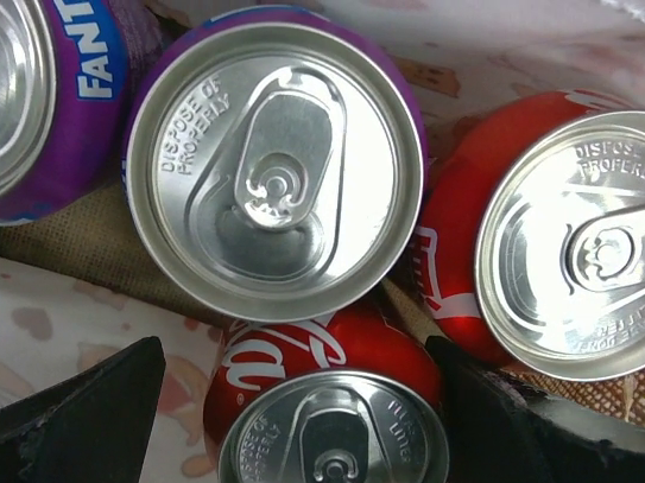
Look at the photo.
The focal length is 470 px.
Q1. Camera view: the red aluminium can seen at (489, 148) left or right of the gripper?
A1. Right.

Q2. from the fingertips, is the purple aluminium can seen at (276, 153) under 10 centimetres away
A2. Yes.

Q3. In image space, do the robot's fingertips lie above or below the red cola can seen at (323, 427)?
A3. Above.

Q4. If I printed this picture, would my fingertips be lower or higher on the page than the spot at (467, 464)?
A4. Higher.

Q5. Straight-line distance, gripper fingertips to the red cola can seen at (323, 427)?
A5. 5.3 centimetres.

